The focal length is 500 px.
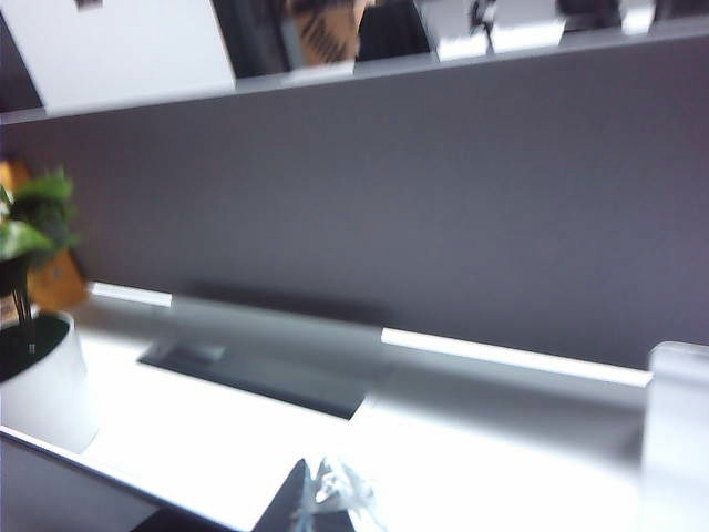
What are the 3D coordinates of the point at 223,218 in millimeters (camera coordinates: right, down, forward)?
(-191, -63, 699)

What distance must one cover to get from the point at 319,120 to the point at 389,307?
0.777 ft

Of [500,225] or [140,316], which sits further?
[140,316]

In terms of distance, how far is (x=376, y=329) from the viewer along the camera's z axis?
2.017 ft

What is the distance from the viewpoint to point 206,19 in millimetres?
2740

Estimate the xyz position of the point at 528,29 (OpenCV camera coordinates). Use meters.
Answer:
(1.037, -1.450, 3.126)

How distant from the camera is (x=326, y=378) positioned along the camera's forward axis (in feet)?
2.047

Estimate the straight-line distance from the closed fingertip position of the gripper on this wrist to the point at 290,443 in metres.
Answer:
0.474

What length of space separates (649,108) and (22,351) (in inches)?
26.38

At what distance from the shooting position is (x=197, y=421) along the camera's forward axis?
1.957ft

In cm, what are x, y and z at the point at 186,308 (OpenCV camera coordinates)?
(-27.8, 7.1, 80.7)

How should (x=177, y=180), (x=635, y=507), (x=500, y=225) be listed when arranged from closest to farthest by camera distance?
(x=635, y=507)
(x=500, y=225)
(x=177, y=180)

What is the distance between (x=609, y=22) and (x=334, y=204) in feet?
4.152

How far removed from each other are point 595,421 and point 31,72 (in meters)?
3.543

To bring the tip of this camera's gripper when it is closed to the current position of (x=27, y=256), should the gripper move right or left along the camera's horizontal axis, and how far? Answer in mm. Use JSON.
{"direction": "left", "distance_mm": 314}

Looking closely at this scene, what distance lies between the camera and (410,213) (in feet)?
1.794

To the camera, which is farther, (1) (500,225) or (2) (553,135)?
(1) (500,225)

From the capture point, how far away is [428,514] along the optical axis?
1.432 ft

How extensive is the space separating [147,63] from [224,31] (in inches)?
20.73

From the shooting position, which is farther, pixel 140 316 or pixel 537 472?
pixel 140 316

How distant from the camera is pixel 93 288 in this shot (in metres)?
0.972

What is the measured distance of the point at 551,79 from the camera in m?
0.424

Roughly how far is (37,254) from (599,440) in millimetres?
571

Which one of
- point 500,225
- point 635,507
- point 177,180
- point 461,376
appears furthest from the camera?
point 177,180

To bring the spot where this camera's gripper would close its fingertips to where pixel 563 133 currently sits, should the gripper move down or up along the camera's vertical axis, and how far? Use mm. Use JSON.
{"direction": "up", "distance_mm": 150}

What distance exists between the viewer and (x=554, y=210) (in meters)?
0.469

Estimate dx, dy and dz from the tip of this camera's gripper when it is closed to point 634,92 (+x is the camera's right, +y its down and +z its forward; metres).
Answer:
(0.224, -0.173, 0.303)
